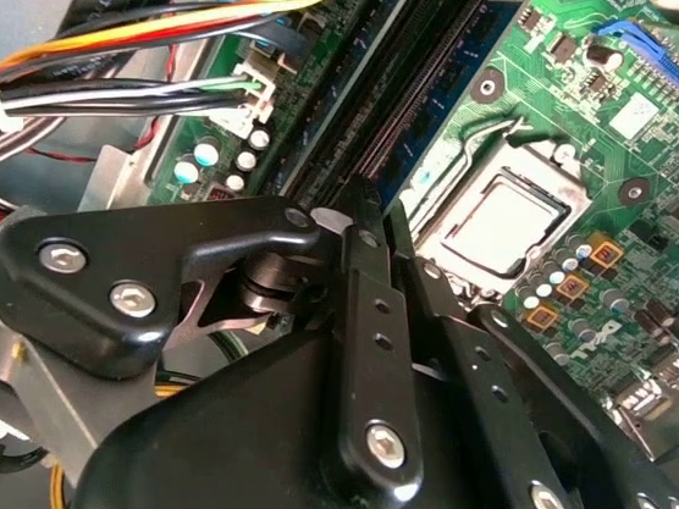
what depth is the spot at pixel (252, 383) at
7.5 cm.
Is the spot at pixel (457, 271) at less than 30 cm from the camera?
Yes.
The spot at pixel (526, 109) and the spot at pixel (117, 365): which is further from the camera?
The spot at pixel (526, 109).
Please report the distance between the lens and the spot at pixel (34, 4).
15.2 cm.
